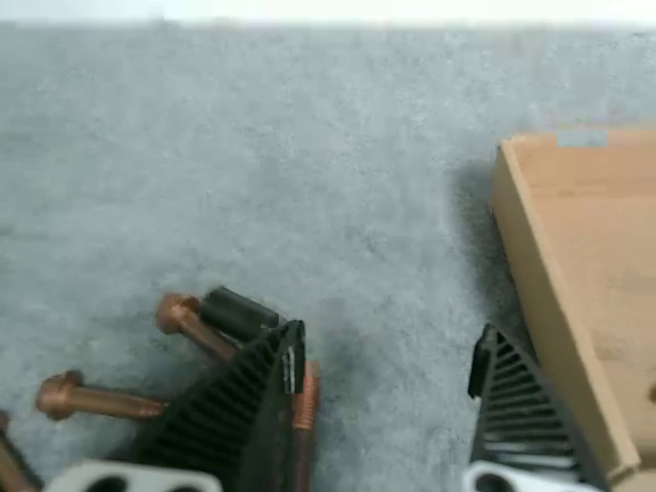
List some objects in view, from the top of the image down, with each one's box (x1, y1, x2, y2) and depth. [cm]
1. cardboard box: [492, 131, 656, 491]; 24.3 cm
2. black cylinder: [200, 286, 280, 342]; 20.1 cm
3. copper bolt: [156, 294, 238, 362]; 20.9 cm
4. copper bolt: [292, 361, 319, 492]; 18.4 cm
5. copper bolt: [36, 371, 166, 421]; 18.6 cm

